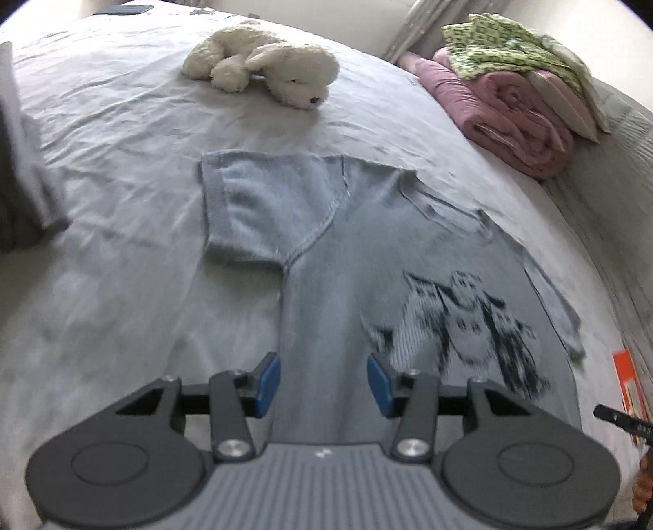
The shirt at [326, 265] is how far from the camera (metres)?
0.273
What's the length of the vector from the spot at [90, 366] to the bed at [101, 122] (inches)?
12.1
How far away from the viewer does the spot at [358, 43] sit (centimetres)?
162.3
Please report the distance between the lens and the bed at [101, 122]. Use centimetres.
26.3
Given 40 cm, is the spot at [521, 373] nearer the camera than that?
Yes.
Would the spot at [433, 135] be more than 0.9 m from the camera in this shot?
No.
